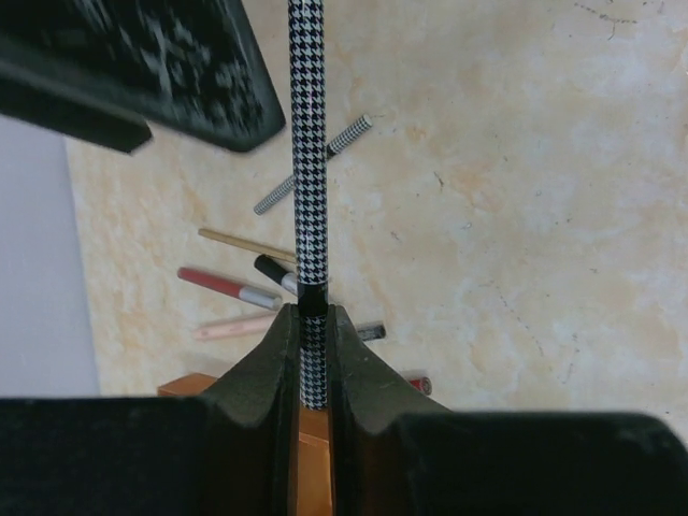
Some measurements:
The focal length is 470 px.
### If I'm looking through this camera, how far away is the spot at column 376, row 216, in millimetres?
341 mm

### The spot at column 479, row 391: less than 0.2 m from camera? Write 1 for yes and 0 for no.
0

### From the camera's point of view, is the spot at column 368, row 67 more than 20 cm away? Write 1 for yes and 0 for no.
1

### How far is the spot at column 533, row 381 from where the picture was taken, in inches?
11.5 in

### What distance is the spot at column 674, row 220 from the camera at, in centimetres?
24.4 cm

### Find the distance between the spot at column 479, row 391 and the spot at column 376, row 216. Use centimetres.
13.9 cm

